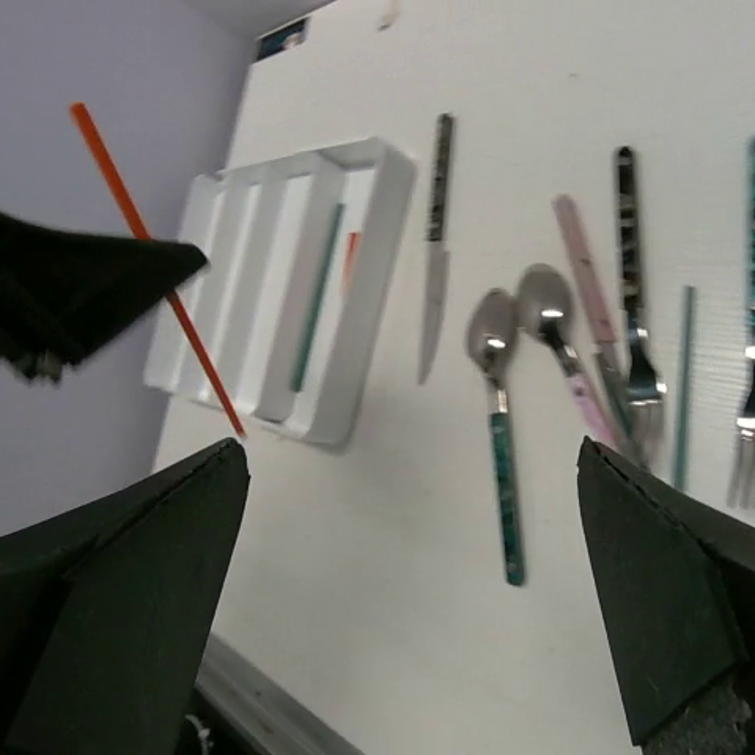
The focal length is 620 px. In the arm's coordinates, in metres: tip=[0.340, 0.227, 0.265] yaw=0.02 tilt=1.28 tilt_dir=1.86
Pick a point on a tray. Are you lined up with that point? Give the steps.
Tray: pixel (378, 205)
Where the gripper would land, going straight down: (725, 521)
Gap right in the image ≈ -0.238 m
Gap up in the image ≈ 0.271 m
Image right, in the arm's axes = (cos(yaw), sin(yaw)) = (cos(0.02), sin(0.02)) = (1.000, 0.020)
Image up, in the arm's axes = (-sin(yaw), cos(yaw)) = (-0.020, 1.000)
Move = gap right × image right + gap up × image up = -0.238 × (1.000, 0.020) + 0.271 × (-0.020, 1.000) = (-0.243, 0.266) m
New position = tip + move = (0.340, 0.227) + (-0.243, 0.266) = (0.097, 0.493) m
Length of the move = √((-0.243)² + 0.266²) = 0.360 m
Lined up (within 0.02 m)? 0.360 ≥ 0.02, so no
